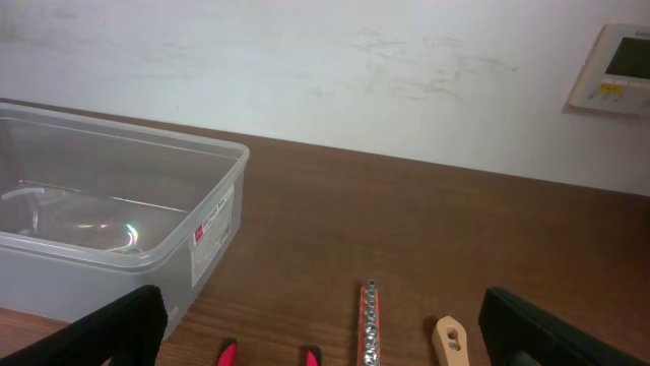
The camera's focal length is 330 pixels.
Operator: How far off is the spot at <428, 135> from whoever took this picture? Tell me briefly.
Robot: Looking through the camera, the spot at <428, 135> is about 0.598 m away.
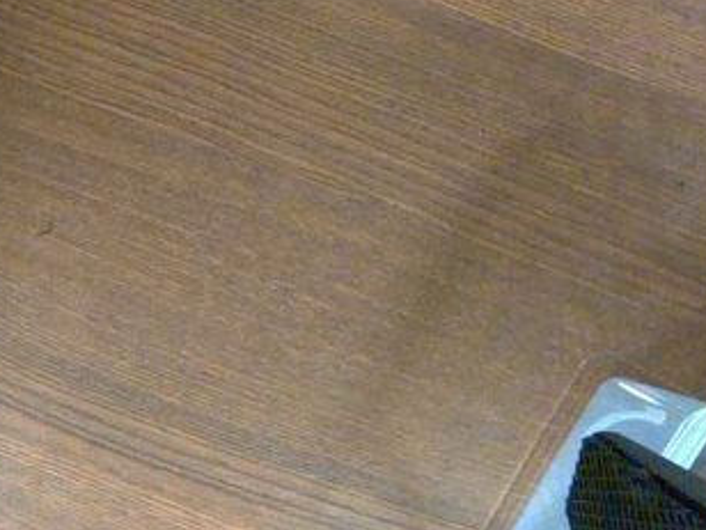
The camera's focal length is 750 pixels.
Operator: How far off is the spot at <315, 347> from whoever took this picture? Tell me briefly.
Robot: Looking through the camera, the spot at <315, 347> is about 0.382 m away.
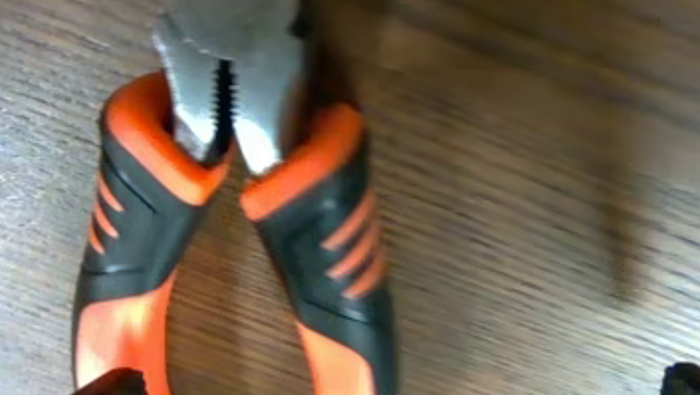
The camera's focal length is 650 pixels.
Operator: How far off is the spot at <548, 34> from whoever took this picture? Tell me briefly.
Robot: Looking through the camera, the spot at <548, 34> is about 0.083 m away.
